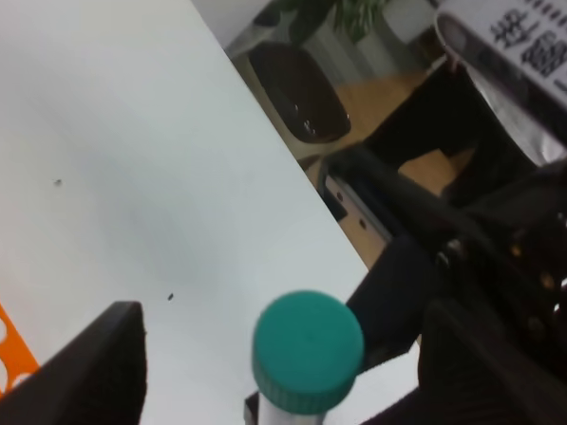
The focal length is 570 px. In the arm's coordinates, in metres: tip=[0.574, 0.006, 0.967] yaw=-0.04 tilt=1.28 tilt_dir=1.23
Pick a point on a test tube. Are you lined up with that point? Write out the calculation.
Test tube: pixel (308, 341)
Where the gripper would land if it went straight down: (284, 340)
Gap right in the picture ≈ -0.008 m, after correcting for the viewing angle (in raw pixels, the point is right of the landing spot)
Gap up in the picture ≈ -0.008 m
Picture right, in the arm's axes = (cos(yaw), sin(yaw)) = (cos(-0.04), sin(-0.04)) = (0.999, -0.040)
Picture up, in the arm's axes = (-sin(yaw), cos(yaw)) = (0.040, 0.999)
Move = gap right × picture right + gap up × picture up = -0.008 × (0.999, -0.040) + (-0.008) × (0.040, 0.999) = (-0.008, -0.008) m
Goal = tip + move = (0.574, 0.006) + (-0.008, -0.008) = (0.566, -0.002) m
Distance to move = √((-0.008)² + (-0.008)²) = 0.011 m
Lined up (within 0.02 m)? 0.011 < 0.02, so yes
